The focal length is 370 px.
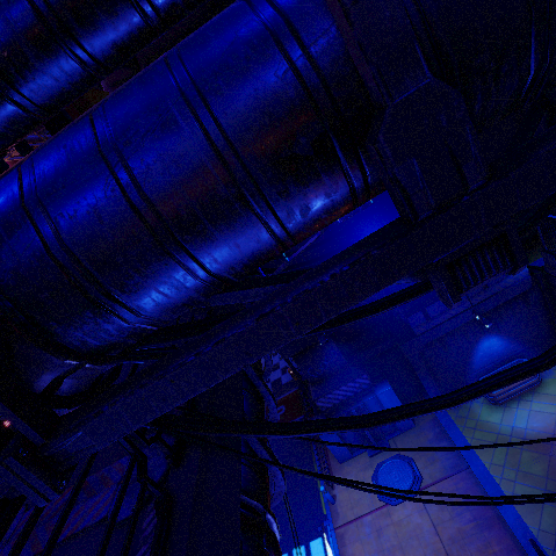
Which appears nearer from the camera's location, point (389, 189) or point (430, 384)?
point (389, 189)

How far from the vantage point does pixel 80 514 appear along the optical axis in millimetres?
3968

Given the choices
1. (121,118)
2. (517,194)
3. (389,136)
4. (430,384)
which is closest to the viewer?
(389,136)

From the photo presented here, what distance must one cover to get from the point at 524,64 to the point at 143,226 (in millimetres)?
1981

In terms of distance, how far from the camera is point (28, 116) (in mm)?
2417

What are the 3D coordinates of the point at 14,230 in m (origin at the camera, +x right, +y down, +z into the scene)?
(-1.34, -0.24, 1.86)

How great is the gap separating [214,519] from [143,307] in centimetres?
218

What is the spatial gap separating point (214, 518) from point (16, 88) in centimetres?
350

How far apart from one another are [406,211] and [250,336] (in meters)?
0.91

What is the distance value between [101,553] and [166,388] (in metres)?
1.45

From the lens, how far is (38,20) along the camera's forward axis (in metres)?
2.06

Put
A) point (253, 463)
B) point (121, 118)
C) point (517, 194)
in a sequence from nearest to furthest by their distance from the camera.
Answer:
1. point (517, 194)
2. point (121, 118)
3. point (253, 463)

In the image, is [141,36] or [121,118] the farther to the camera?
[141,36]

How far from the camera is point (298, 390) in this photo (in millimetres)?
24440

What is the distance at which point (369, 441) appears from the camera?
17.7 meters

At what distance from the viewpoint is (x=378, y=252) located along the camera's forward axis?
167 cm

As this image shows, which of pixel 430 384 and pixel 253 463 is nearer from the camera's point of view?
pixel 253 463

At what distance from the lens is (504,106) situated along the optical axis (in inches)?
77.2

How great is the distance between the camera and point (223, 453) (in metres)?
3.87

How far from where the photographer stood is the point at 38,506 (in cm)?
198

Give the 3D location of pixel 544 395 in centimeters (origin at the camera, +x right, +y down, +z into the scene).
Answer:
(1084, 474, 1541)

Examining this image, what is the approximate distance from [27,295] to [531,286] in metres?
17.6

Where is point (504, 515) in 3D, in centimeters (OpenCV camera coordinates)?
(764, 802, 1287)
